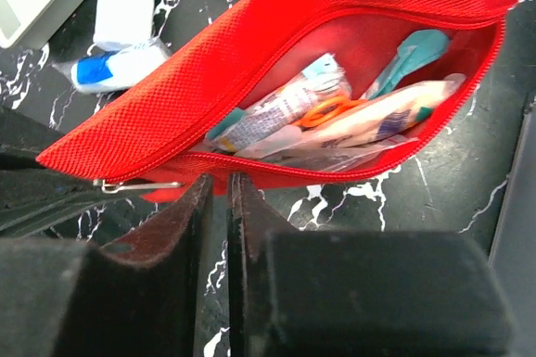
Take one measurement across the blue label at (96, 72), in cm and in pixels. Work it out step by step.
Actual size ≈ 2.2 cm
Edges: (93, 57), (98, 82)
Apparent size = √((98 - 93)² + (82 - 57)²) = 25 px
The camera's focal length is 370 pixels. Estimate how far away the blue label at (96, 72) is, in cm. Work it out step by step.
Depth = focal length × actual size / apparent size = 370 × 2.2 / 25 = 32.6 cm
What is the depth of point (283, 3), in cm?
12.6
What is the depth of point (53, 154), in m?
0.109
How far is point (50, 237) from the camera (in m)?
0.346
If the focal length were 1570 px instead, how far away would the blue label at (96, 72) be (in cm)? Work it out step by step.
Depth = focal length × actual size / apparent size = 1570 × 2.2 / 25 = 138.2 cm
